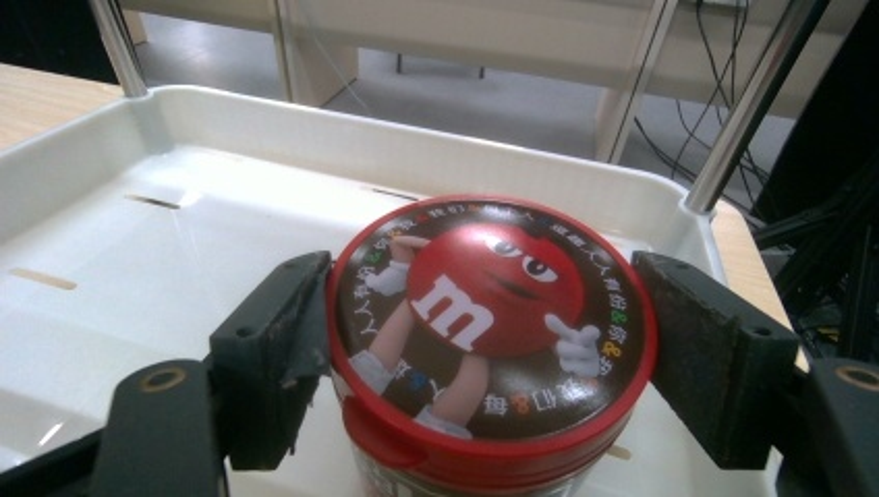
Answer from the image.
> Check whether the width of the red cartoon lid @ (492,332) is under 4 cm. Write 1 for yes and 0 for no.
0
> I need to know which is nearer the camera, the red cartoon lid @ (492,332) or the white shelf @ (156,239).
The red cartoon lid
